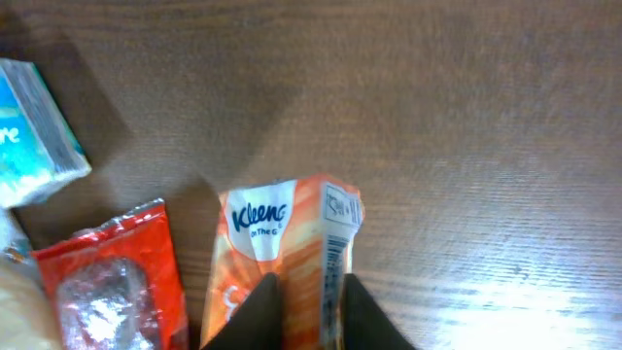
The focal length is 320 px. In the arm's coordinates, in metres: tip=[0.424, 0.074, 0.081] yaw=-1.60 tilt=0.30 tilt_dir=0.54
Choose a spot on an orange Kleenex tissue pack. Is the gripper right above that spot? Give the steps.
Orange Kleenex tissue pack: at (290, 222)
Spot straight below the gripper: (307, 289)
Error right in the picture ~ -0.004 m
Error up in the picture ~ 0.024 m
Picture right, in the arm's axes = (cos(yaw), sin(yaw)) = (cos(-1.60), sin(-1.60)) = (-0.029, -1.000)
Picture up, in the arm's axes = (-sin(yaw), cos(yaw)) = (1.000, -0.029)
Move = error right * picture right + error up * picture up = -0.004 * (-0.029, -1.000) + 0.024 * (1.000, -0.029) = (0.024, 0.003) m
Goal = tip + move = (0.424, 0.074) + (0.024, 0.003) = (0.448, 0.077) m
Distance to move = sqrt(0.024**2 + 0.003**2) = 0.024 m
Lined up (within 0.02 m)? 0.024 >= 0.02, so no
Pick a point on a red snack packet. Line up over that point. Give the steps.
Red snack packet: at (109, 268)
Spot straight below the gripper: (307, 289)
Error right in the picture ~ -0.133 m
Error up in the picture ~ -0.039 m (measured in the arm's xy plane; from this camera angle, the point appears above the landing spot)
Picture right, in the arm's axes = (cos(yaw), sin(yaw)) = (cos(-1.60), sin(-1.60)) = (-0.029, -1.000)
Picture up, in the arm's axes = (-sin(yaw), cos(yaw)) = (1.000, -0.029)
Move = error right * picture right + error up * picture up = -0.133 * (-0.029, -1.000) + (-0.039) * (1.000, -0.029) = (-0.035, 0.134) m
Goal = tip + move = (0.424, 0.074) + (-0.035, 0.134) = (0.389, 0.208) m
Distance to move = sqrt((-0.035)**2 + 0.134**2) = 0.138 m
Lined up to begin with (within 0.02 m)? 0.138 >= 0.02, so no
